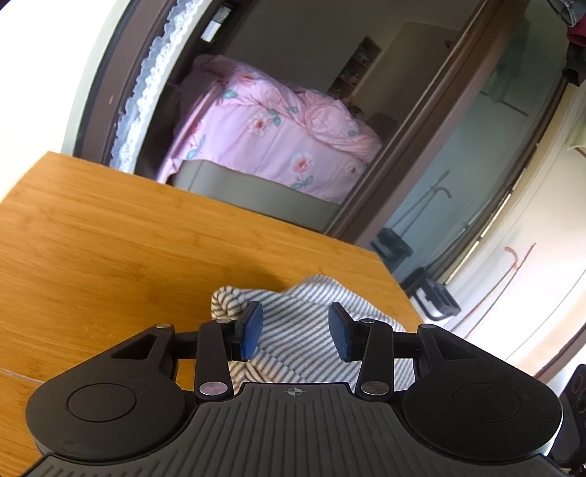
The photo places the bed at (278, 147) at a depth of 121.2 cm.
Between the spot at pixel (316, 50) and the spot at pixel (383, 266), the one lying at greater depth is the spot at pixel (316, 50).
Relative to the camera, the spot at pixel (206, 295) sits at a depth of 22.3 cm.
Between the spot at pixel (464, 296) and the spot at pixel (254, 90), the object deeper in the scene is the spot at pixel (464, 296).
